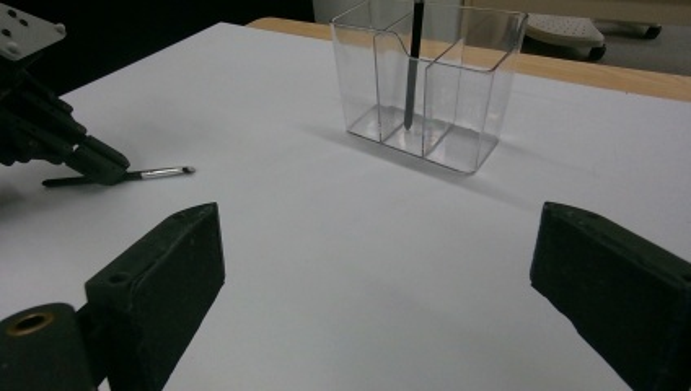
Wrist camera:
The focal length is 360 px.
- Find which of the point at <250, 331> and the brush at <158, 173> lies farther from the camera.
- The brush at <158, 173>.
- Where along the depth axis is the point at <427, 313>, counting from the camera?
- 19.9 centimetres.
- what is distance of the point at <139, 155> to the camera
- 35.2 centimetres.
- the point at <488, 267> vs the point at <341, 20>, which is further away
- The point at <341, 20>.
- Tell me the distance from the camera to the point at <320, 170>.
- 30.0 centimetres.
- Checking: how far is the point at <403, 18> from my camera right now?
- 26.8 centimetres.
